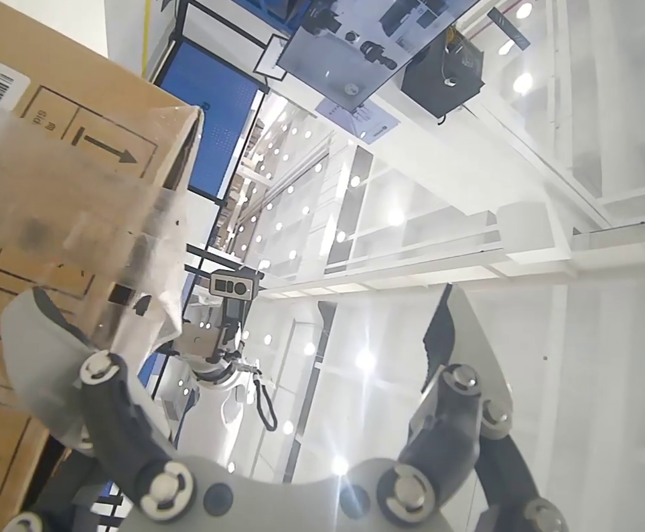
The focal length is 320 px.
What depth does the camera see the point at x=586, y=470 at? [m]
4.451 meters
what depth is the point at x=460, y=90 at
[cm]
348.0 centimeters
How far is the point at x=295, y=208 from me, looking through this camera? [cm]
686.1 centimeters
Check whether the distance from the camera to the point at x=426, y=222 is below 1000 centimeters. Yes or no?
Yes
